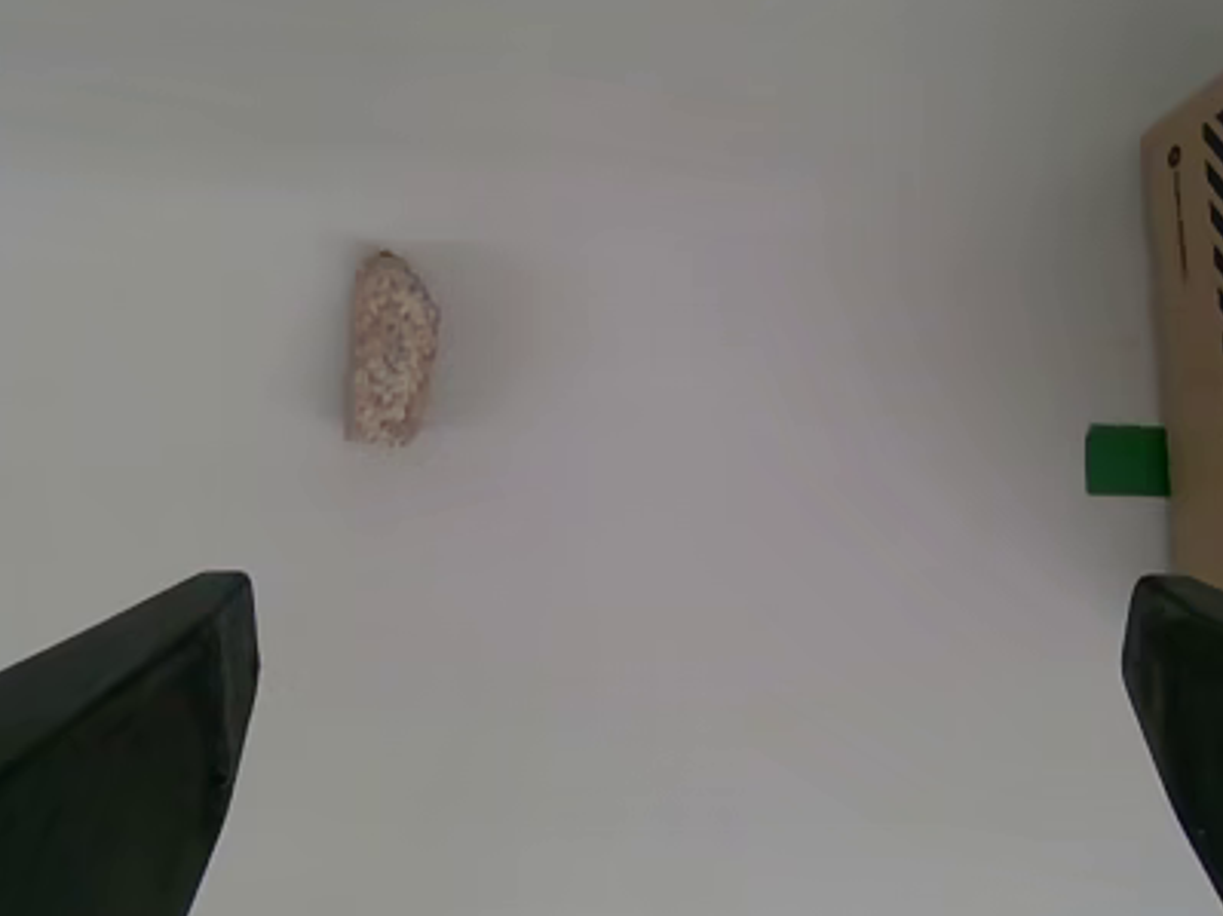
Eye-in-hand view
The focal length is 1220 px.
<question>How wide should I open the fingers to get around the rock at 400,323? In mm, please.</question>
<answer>28 mm</answer>
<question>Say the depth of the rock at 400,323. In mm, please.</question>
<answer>395 mm</answer>
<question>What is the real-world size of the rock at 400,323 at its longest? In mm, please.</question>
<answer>61 mm</answer>
